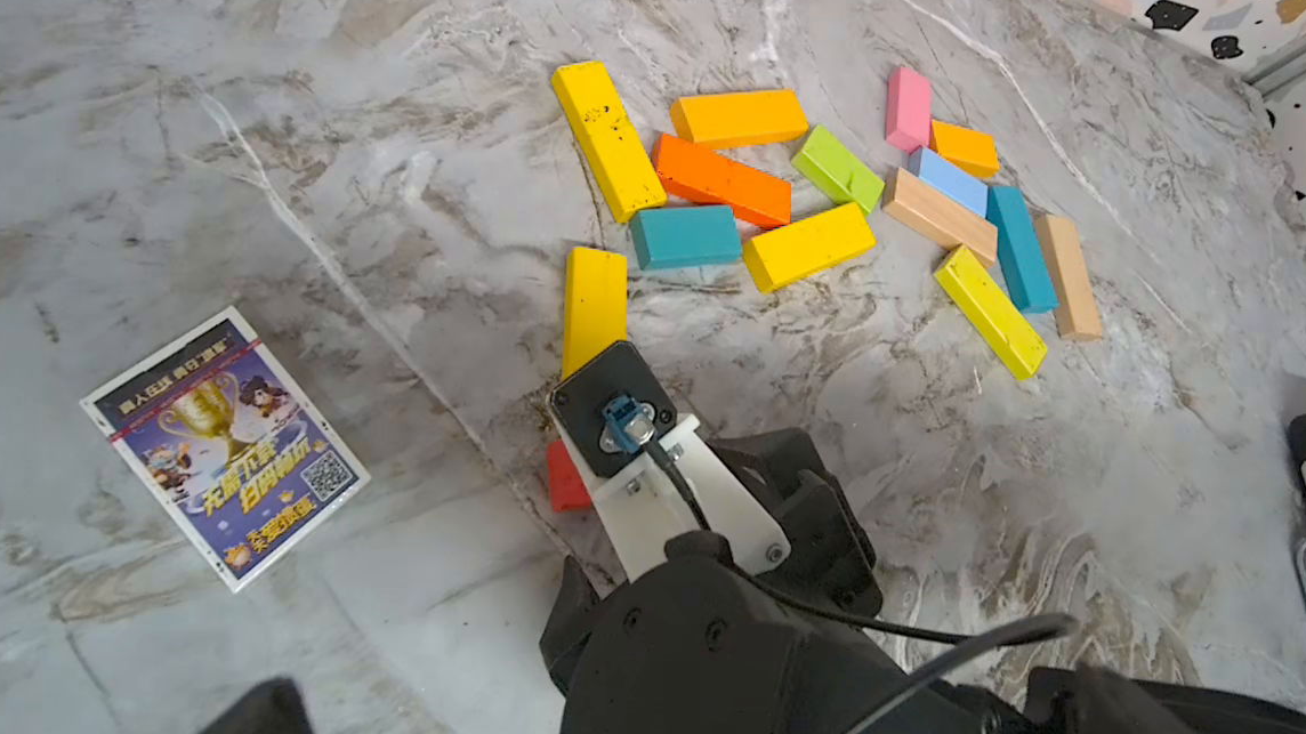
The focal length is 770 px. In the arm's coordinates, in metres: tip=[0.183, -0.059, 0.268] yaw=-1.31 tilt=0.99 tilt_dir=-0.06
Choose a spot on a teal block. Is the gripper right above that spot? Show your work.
Teal block: pixel (680, 238)
Going straight down, the gripper lands at: (398, 688)
Offset right in the image ≈ 0.114 m
Offset up in the image ≈ 0.208 m
Image right, in the arm's axes = (cos(yaw), sin(yaw)) = (cos(-1.31), sin(-1.31)) = (0.258, -0.966)
Image up, in the arm's axes = (-sin(yaw), cos(yaw)) = (0.966, 0.258)
Move = offset right · image right + offset up · image up = 0.114 · (0.258, -0.966) + 0.208 · (0.966, 0.258) = (0.230, -0.056) m
Goal = tip + move = (0.183, -0.059) + (0.230, -0.056) = (0.413, -0.115) m
Length of the move = √(0.230² + (-0.056)²) = 0.237 m
Lined up (within 0.02 m)? 0.237 ≥ 0.02, so no
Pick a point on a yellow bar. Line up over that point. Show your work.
Yellow bar: pixel (832, 238)
Going straight down, the gripper lands at: (398, 688)
Offset right in the image ≈ 0.217 m
Offset up in the image ≈ 0.230 m
Image right, in the arm's axes = (cos(yaw), sin(yaw)) = (cos(-1.31), sin(-1.31)) = (0.258, -0.966)
Image up, in the arm's axes = (-sin(yaw), cos(yaw)) = (0.966, 0.258)
Move = offset right · image right + offset up · image up = 0.217 · (0.258, -0.966) + 0.230 · (0.966, 0.258) = (0.278, -0.150) m
Goal = tip + move = (0.183, -0.059) + (0.278, -0.150) = (0.461, -0.209) m
Length of the move = √(0.278² + (-0.150)²) = 0.316 m
Already lined up (within 0.02 m)? 0.316 ≥ 0.02, so no
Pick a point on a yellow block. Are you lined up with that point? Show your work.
Yellow block: pixel (589, 99)
Going straight down, the gripper lands at: (398, 688)
Offset right in the image ≈ 0.057 m
Offset up in the image ≈ 0.277 m
Image right, in the arm's axes = (cos(yaw), sin(yaw)) = (cos(-1.31), sin(-1.31)) = (0.258, -0.966)
Image up, in the arm's axes = (-sin(yaw), cos(yaw)) = (0.966, 0.258)
Move = offset right · image right + offset up · image up = 0.057 · (0.258, -0.966) + 0.277 · (0.966, 0.258) = (0.282, 0.016) m
Goal = tip + move = (0.183, -0.059) + (0.282, 0.016) = (0.465, -0.043) m
Length of the move = √(0.282² + 0.016²) = 0.282 m
Lined up (within 0.02 m)? 0.282 ≥ 0.02, so no
